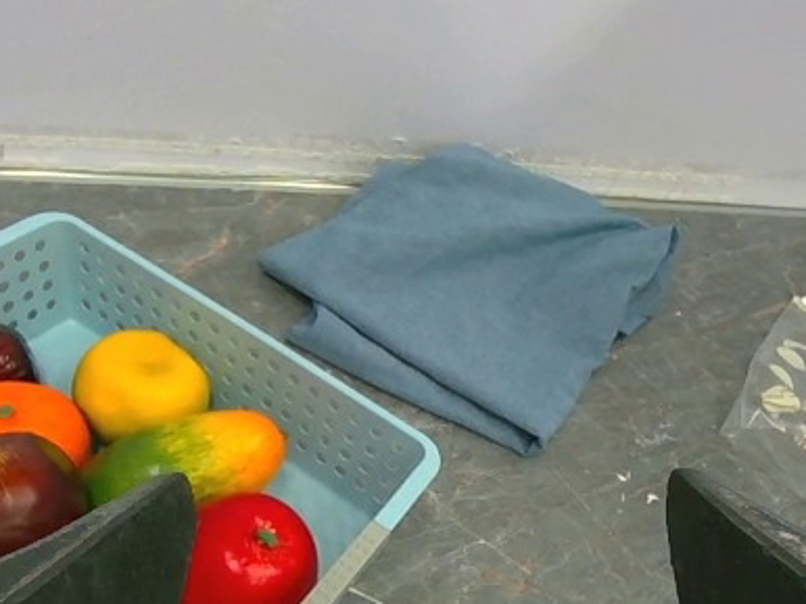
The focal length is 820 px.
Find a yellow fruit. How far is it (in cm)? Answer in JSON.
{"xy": [136, 383], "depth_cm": 45.5}
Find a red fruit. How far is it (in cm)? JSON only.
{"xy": [255, 556], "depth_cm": 38.7}
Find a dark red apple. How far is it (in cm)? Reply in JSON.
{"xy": [11, 490], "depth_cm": 35.7}
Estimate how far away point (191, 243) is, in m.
0.638
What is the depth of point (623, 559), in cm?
53.0
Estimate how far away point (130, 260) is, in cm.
49.0
